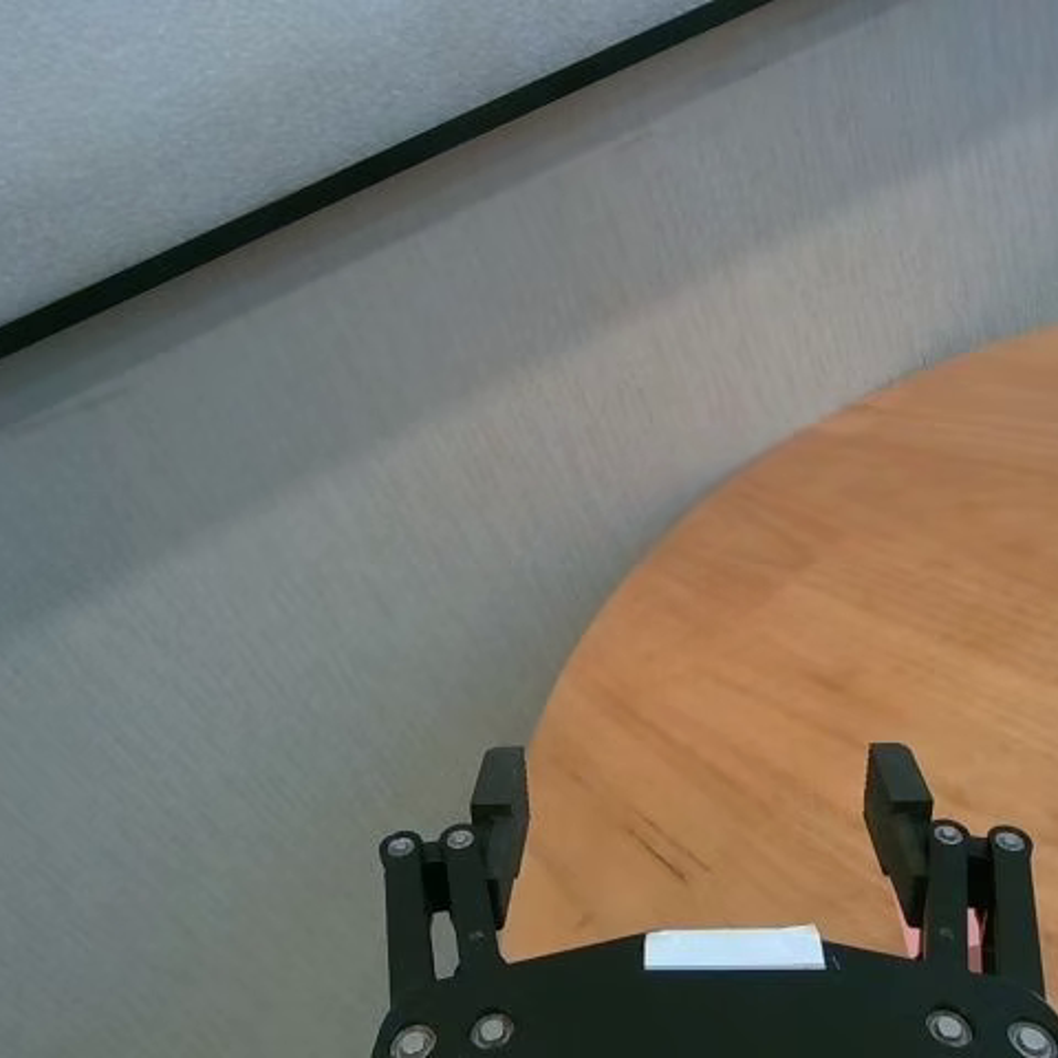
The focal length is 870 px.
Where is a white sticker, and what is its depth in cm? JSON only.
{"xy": [737, 948], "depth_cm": 10.6}
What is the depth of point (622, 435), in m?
0.53
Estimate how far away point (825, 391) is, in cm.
56.4
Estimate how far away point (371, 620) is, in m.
0.51
